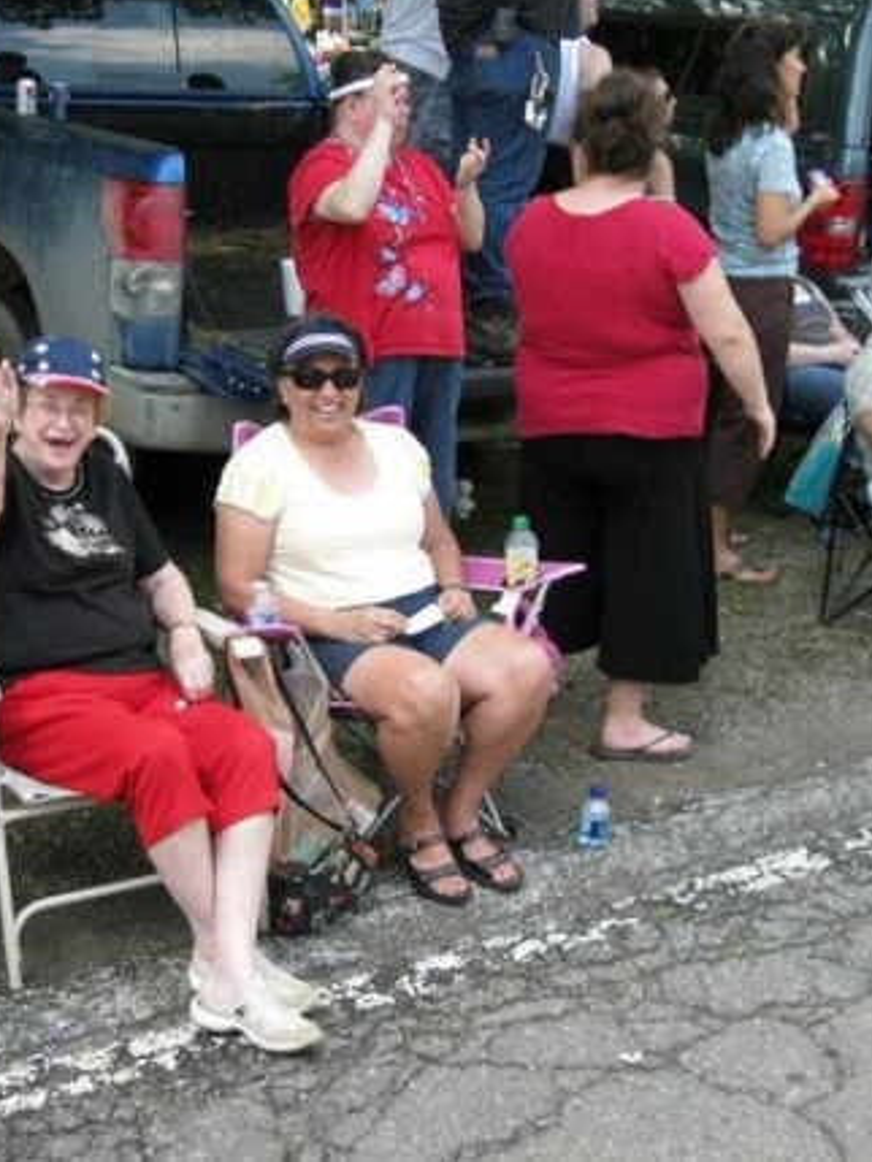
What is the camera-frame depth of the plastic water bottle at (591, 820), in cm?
415.2
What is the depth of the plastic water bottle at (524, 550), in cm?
422.7
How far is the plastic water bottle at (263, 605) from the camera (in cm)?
384.2
